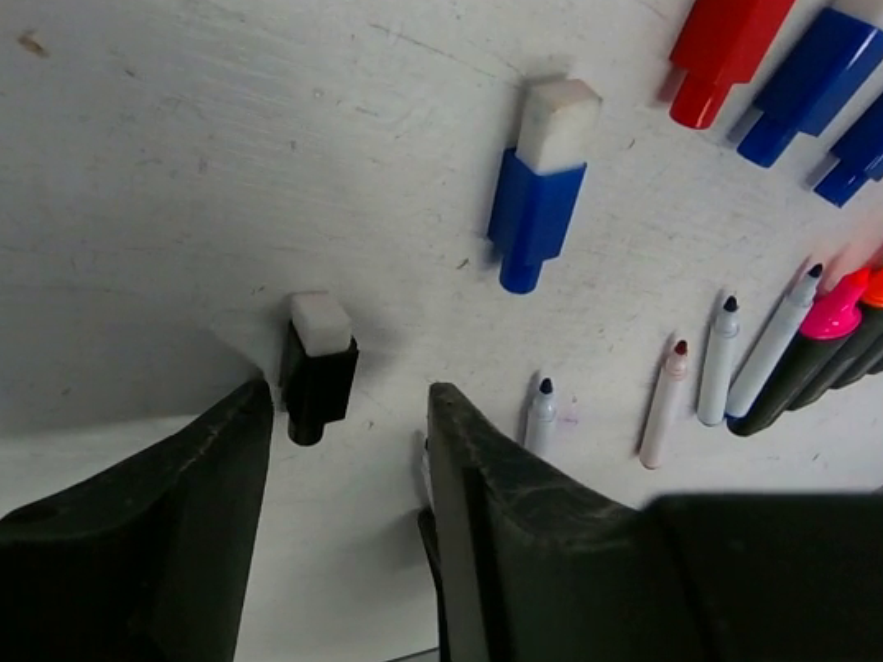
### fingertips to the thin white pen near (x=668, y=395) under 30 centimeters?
yes

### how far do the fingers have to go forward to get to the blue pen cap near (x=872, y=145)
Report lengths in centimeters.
6.6 centimeters

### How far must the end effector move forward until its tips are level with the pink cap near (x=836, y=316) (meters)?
0.069 meters

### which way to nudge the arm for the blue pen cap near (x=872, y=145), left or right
right

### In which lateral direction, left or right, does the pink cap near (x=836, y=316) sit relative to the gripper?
right

